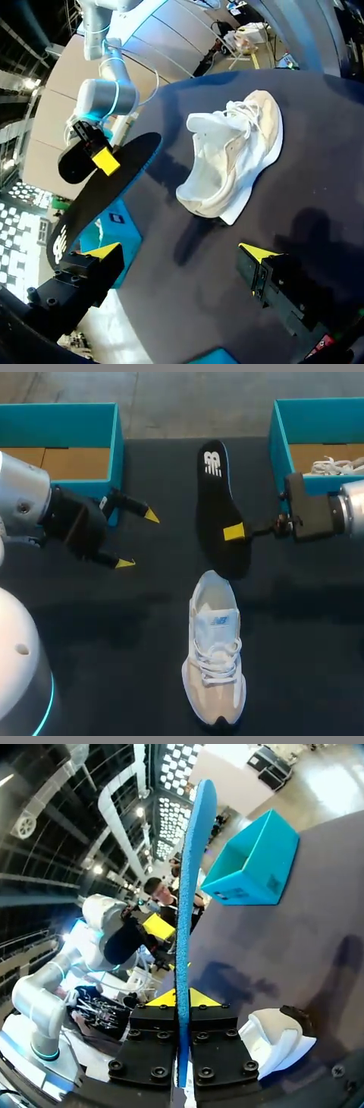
pixel (x=164, y=872) or the shoe located at (x=277, y=1041) nearer to camera
=> The shoe located at (x=277, y=1041).
Am I right that pixel (x=101, y=839) is closer to the camera than pixel (x=149, y=808), or not?
=> Yes.
In this picture, how far from the camera is pixel (x=302, y=1021)?
=> 0.15 m.
Please report the distance between the lens and pixel (x=136, y=1052).
=> 0.05 m.
